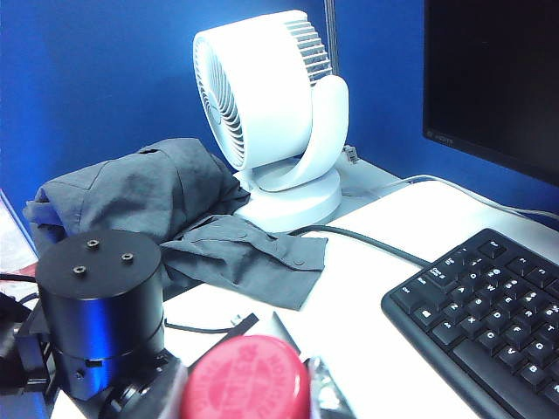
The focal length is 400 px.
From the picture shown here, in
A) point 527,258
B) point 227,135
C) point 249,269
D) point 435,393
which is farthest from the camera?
point 227,135

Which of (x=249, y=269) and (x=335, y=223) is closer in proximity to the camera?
(x=249, y=269)

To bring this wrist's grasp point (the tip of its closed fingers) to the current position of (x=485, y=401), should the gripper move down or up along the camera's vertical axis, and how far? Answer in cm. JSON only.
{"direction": "down", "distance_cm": 10.7}

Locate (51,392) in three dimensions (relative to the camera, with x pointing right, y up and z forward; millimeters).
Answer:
(-137, -108, 234)

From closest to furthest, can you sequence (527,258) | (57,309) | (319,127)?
(57,309) < (527,258) < (319,127)

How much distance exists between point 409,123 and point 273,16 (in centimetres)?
26.6

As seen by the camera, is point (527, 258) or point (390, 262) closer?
point (527, 258)

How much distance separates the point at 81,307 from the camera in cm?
18.9

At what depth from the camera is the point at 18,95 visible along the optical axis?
1.744 feet

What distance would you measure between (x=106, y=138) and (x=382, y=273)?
1.492 feet

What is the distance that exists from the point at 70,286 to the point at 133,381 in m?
0.066

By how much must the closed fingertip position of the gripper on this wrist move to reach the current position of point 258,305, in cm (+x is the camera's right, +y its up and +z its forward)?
(-2.0, -6.8, 33.1)

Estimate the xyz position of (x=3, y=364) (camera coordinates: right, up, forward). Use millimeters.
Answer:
(-149, -83, 209)

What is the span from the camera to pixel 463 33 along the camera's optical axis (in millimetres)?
318

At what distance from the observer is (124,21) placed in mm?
557

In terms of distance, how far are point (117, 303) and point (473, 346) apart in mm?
276

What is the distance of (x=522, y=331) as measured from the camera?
1.054ft

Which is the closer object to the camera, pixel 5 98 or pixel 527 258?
pixel 527 258

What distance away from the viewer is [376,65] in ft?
2.120

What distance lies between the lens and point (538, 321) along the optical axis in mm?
324

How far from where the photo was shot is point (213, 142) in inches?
27.68

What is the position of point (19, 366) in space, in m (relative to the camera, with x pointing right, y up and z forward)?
(-0.145, -0.086, 0.217)

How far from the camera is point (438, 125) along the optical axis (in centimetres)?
38.5

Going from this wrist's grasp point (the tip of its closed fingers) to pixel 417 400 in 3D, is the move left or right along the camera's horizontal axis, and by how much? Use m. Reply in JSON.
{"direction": "right", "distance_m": 0.116}

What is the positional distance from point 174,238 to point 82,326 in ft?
0.955

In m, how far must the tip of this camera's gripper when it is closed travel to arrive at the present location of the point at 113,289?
0.123
